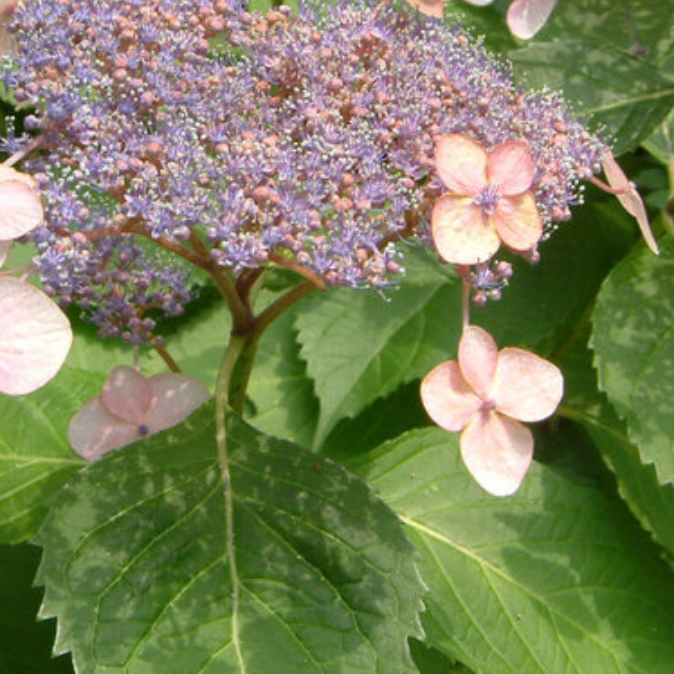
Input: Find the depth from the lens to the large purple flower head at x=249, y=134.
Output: approx. 34.5 centimetres
